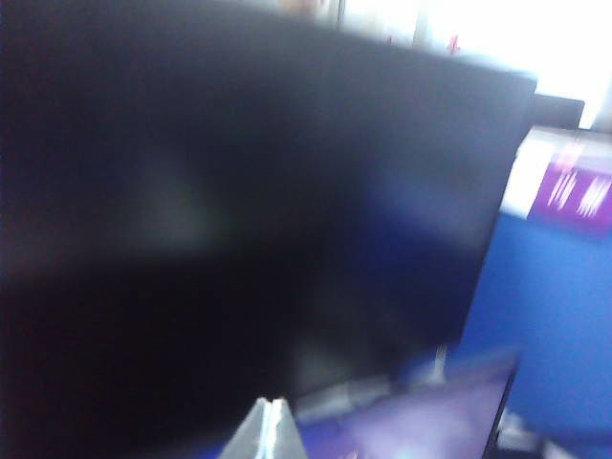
Operator: how far away is the spot at [32, 119] from the camera in this shot
Report lengths in cm.
Robot: Its depth is about 23.0 centimetres.
Operator: Verify: the spot at [111, 220] has smaller depth from the camera than the spot at [332, 88].
Robot: yes
Operator: The spot at [256, 93] is how far from the camera? Report lengths in cm.
Robot: The depth is 29.4 centimetres.
Operator: what's the real distance the spot at [32, 119] to the spot at [201, 69]
Report lengths in cm.
Robot: Straight line: 9.7 centimetres.
Operator: Which is the far one, the spot at [93, 302] or the spot at [414, 361]?
Robot: Probably the spot at [414, 361].
Operator: How far away does the spot at [201, 69] sit from the point where this was shot? Report lengths in cm.
Robot: I'd say 26.9 centimetres.
